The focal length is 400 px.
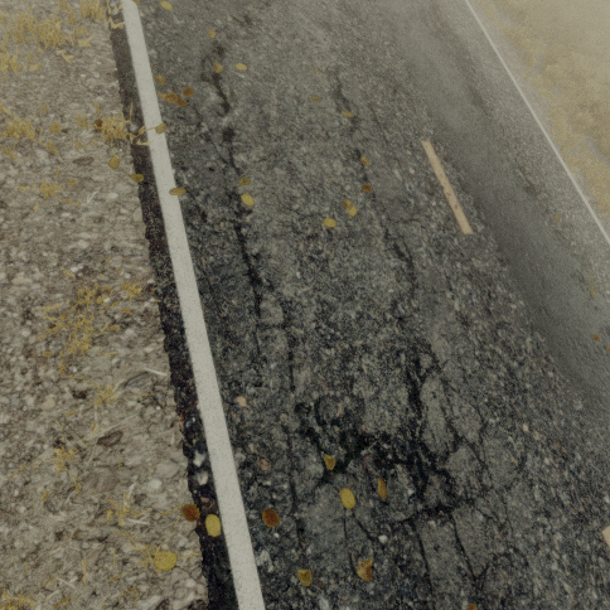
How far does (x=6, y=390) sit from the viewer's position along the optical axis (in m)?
2.97

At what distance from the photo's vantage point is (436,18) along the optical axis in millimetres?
7201

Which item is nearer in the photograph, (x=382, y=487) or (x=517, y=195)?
(x=382, y=487)

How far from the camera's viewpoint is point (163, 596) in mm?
2942

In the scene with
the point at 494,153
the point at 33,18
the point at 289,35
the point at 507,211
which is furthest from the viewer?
the point at 494,153

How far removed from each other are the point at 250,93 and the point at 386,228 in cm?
227

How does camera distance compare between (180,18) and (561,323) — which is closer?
(180,18)

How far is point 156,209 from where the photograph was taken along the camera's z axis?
12.2 ft

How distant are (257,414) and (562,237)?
18.3 feet

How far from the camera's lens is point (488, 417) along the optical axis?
4.25 m

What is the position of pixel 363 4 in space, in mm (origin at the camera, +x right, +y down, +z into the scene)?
(980, -5018, 6225)

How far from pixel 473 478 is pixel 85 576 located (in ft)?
10.5

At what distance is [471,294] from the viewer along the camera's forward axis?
4796 millimetres

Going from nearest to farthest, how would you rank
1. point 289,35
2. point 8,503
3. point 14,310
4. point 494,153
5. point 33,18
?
1. point 8,503
2. point 14,310
3. point 33,18
4. point 289,35
5. point 494,153

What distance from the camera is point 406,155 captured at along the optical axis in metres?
5.25

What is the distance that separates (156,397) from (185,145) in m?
2.47

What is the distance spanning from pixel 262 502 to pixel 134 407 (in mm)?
1215

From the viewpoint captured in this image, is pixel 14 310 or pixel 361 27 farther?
pixel 361 27

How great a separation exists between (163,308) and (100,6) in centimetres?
371

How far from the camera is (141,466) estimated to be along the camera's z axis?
10.2ft

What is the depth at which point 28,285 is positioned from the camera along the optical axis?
10.6 ft

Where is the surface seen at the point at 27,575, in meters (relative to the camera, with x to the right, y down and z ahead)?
(-1.71, 1.65, 2.73)

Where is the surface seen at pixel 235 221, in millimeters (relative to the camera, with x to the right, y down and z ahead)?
(-686, -844, 3943)
